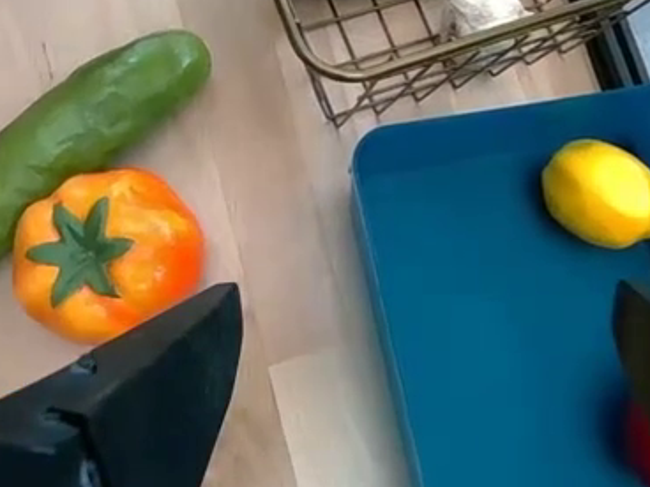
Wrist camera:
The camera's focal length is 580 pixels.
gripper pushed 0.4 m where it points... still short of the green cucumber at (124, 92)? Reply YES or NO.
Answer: NO
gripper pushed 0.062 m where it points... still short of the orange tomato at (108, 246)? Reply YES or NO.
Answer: YES
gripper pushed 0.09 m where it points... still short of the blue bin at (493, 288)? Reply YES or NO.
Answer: YES
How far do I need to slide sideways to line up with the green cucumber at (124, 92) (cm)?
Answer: left: 13 cm
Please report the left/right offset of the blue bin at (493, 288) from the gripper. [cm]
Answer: right: 6 cm
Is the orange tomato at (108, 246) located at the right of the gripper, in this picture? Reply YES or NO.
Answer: NO
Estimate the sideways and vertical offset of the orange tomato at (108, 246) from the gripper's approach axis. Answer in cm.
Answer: left: 12 cm / down: 4 cm
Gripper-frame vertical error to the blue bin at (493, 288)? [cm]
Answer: down: 10 cm
